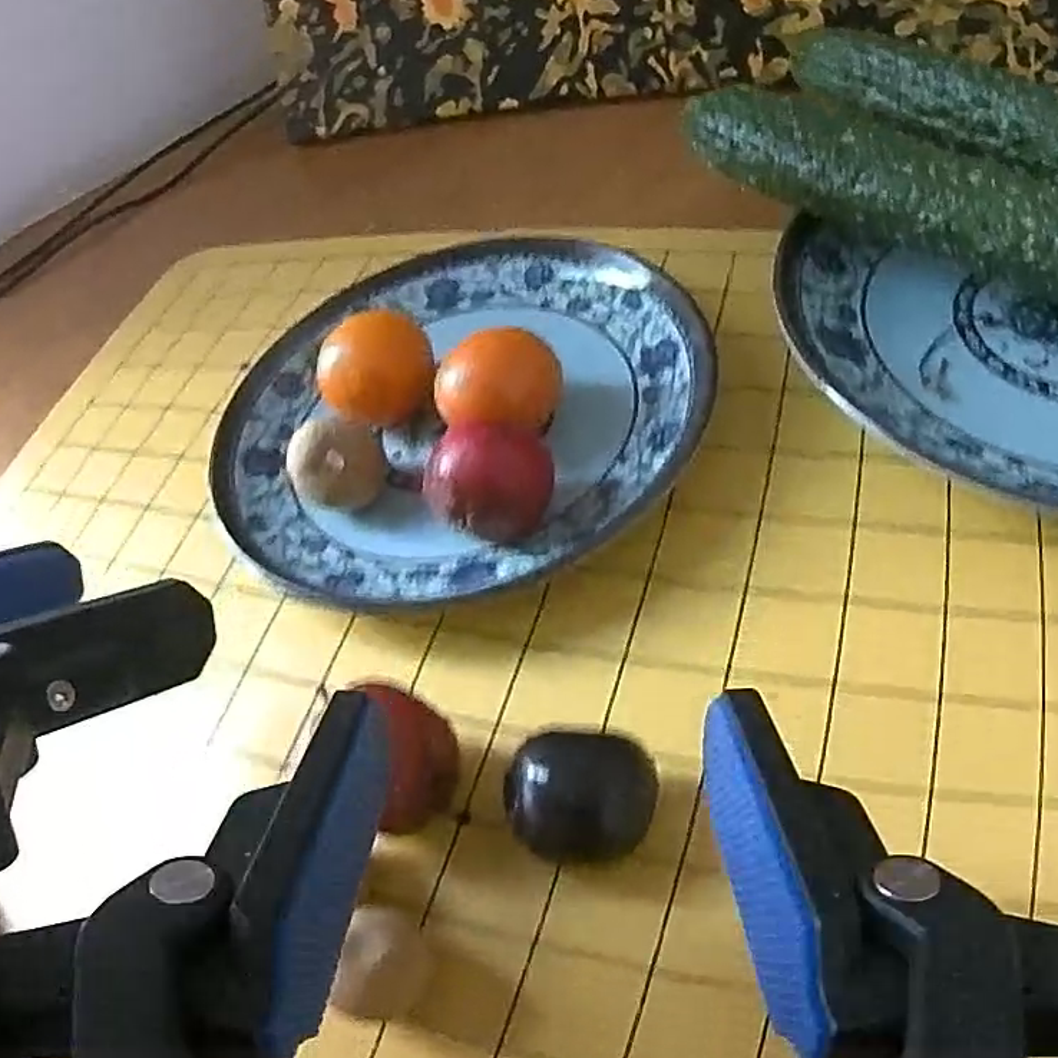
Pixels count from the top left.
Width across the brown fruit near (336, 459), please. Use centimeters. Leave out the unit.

2.9

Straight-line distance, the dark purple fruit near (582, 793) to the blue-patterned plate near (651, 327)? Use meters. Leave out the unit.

0.148

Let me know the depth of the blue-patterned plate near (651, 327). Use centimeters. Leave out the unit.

25.6

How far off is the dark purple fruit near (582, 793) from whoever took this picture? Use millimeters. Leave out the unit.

152

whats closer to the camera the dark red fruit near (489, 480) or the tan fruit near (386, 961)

tan fruit

